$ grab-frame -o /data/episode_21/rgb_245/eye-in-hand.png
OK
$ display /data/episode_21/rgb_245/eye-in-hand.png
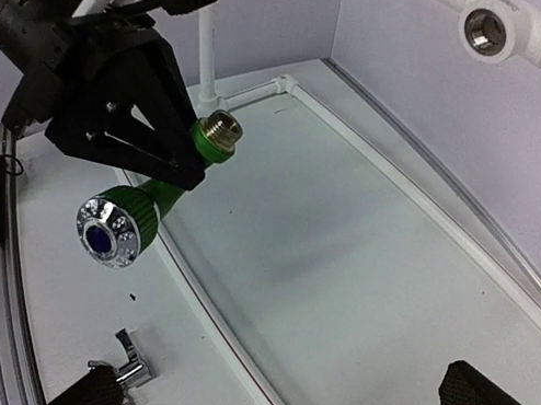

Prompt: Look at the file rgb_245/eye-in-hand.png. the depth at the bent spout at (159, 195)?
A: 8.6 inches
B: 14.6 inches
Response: A: 8.6 inches

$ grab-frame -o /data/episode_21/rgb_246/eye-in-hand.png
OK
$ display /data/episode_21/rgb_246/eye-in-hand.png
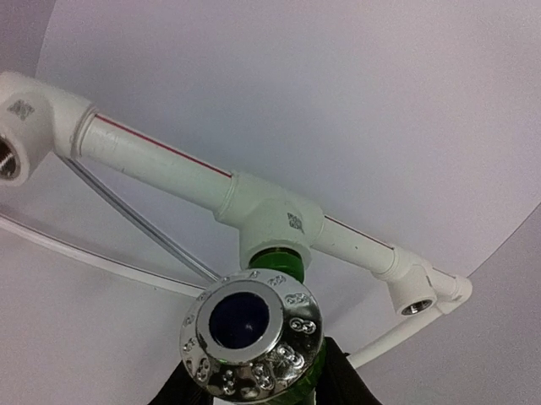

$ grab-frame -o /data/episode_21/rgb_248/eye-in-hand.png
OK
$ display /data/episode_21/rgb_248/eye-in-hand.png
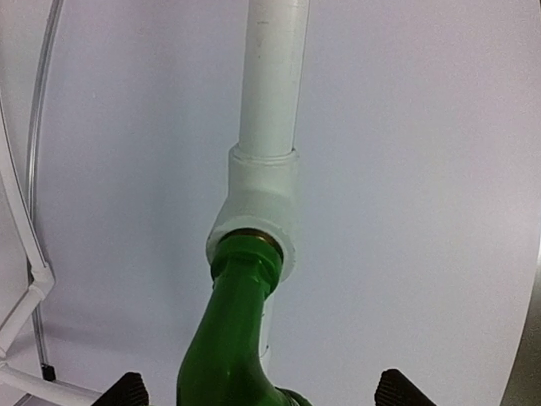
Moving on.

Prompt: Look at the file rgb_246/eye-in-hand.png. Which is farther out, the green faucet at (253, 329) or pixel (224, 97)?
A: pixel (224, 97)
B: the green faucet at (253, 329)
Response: A: pixel (224, 97)

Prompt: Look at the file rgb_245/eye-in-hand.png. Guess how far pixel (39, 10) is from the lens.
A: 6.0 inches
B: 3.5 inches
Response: A: 6.0 inches

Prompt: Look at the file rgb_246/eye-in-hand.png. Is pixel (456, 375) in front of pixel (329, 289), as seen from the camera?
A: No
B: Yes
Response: B: Yes

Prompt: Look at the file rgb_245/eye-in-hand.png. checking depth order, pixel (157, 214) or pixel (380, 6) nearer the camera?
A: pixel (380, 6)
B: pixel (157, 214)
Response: B: pixel (157, 214)

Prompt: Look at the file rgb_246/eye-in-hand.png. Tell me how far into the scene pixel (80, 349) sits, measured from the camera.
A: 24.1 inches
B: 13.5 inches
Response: B: 13.5 inches

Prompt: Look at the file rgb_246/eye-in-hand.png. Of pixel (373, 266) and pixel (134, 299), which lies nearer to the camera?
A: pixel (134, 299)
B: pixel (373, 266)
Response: B: pixel (373, 266)

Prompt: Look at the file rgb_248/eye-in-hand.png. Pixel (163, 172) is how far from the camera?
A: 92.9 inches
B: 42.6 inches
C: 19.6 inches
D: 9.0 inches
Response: C: 19.6 inches

